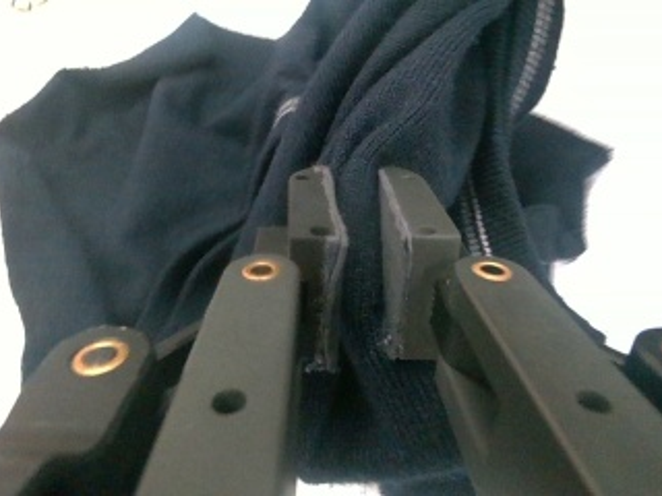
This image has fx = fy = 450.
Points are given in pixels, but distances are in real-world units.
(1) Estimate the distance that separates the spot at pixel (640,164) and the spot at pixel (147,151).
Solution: 0.295 metres
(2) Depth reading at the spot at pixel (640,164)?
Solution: 0.273 metres
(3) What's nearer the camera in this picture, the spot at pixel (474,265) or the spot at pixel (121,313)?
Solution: the spot at pixel (474,265)
